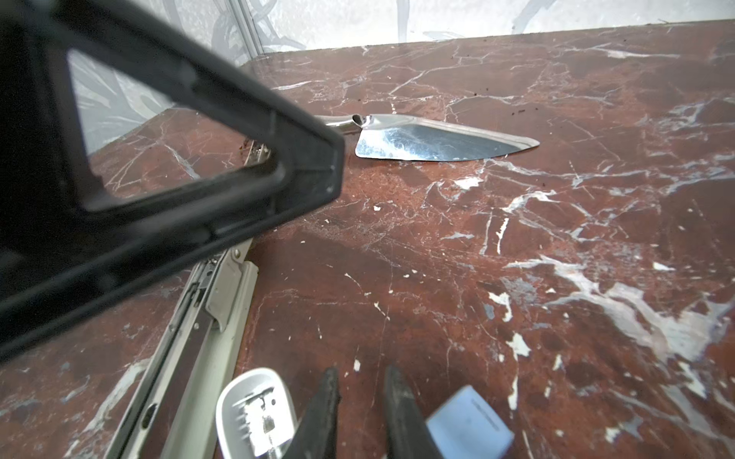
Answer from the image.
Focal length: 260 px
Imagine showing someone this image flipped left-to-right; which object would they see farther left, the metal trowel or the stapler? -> the metal trowel
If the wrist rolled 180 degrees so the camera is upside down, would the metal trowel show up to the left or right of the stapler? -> left
